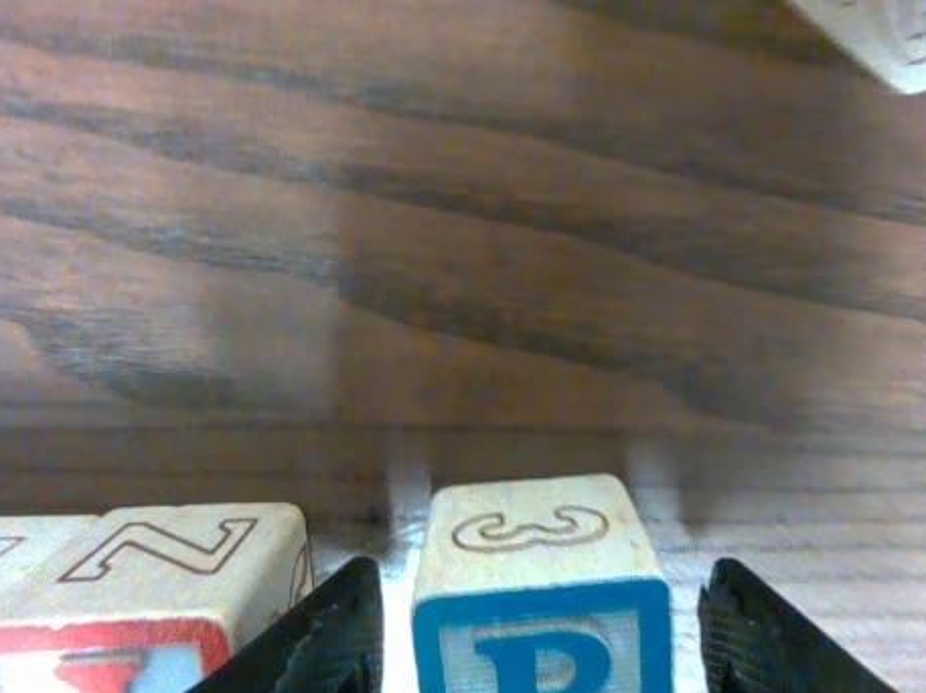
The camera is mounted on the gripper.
What's the distance to the cube located at x=539, y=608 from the camera position, in inches?
2.9

